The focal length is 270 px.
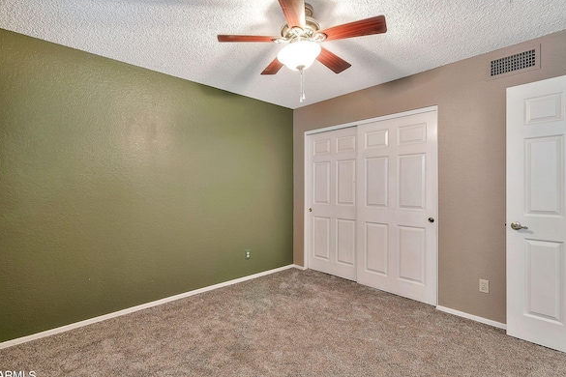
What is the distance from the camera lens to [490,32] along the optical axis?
2.26 metres

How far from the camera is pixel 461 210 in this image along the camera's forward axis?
2755 mm

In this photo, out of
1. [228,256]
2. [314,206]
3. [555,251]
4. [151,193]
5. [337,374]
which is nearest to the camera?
[337,374]

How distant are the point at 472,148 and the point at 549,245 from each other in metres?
0.99

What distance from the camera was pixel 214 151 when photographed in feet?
11.2

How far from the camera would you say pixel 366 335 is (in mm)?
2327

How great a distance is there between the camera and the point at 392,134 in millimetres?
3264

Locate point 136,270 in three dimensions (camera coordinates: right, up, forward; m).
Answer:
(-1.50, -0.84, 2.78)

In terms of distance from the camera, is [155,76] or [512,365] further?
[155,76]

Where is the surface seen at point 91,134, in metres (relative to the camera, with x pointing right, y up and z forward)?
(-1.78, 0.50, 2.50)

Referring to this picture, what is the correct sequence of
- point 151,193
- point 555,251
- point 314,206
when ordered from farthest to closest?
point 314,206 > point 151,193 > point 555,251

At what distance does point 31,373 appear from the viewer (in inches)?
71.4

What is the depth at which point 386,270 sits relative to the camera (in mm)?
3320

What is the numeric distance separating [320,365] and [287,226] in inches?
96.1

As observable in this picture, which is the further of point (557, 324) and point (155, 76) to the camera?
point (155, 76)

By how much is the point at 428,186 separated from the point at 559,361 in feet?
5.43

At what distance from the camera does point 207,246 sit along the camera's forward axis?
3.33 metres

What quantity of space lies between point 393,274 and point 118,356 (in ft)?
9.24

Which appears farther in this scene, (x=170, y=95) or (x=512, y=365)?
(x=170, y=95)

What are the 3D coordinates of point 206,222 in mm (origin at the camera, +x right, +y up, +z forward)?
(-935, -419, 3324)

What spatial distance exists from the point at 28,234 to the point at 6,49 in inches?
58.3

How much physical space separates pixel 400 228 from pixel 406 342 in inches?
51.4

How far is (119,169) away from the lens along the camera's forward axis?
2673mm
